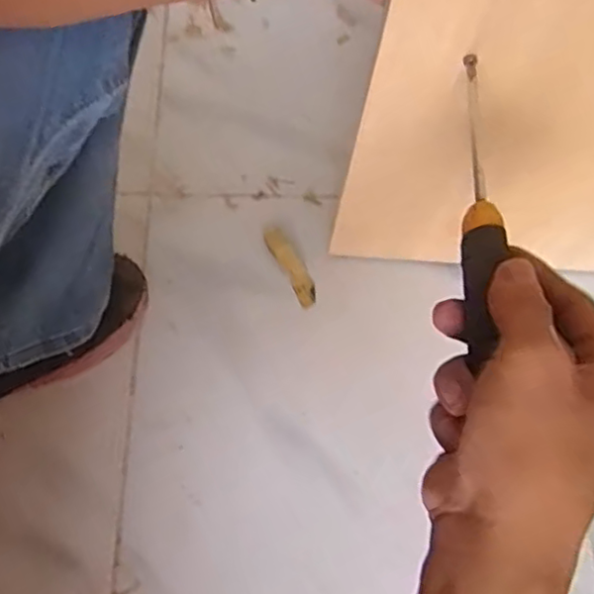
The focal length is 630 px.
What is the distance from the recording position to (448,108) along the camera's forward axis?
41.8 cm

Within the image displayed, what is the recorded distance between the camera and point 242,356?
0.596m

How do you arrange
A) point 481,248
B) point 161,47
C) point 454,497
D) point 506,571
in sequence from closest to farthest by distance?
point 506,571
point 454,497
point 481,248
point 161,47

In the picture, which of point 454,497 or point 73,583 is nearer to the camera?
point 454,497

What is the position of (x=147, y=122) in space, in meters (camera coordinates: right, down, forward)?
(-0.164, -0.191, 0.673)

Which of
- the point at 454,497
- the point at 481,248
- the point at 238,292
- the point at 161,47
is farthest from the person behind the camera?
the point at 161,47

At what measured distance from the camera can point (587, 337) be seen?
0.942 feet

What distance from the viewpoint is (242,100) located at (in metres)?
0.728

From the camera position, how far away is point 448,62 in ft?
1.244

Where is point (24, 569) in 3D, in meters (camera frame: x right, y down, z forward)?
(-0.231, 0.231, 0.530)

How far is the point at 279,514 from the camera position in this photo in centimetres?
54.7

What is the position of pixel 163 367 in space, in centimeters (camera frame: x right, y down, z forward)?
(-12.6, 6.7, 59.1)

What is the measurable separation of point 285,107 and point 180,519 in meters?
0.458

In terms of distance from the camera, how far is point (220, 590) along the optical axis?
531mm

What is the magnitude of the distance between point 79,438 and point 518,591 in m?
0.437

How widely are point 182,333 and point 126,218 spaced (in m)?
0.136

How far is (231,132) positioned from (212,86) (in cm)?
6.0

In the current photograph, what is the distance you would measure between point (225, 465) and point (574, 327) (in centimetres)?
35.6

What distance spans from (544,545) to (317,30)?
2.124ft

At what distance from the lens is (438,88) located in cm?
40.1

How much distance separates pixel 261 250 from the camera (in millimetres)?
638

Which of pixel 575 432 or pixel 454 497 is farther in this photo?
pixel 454 497
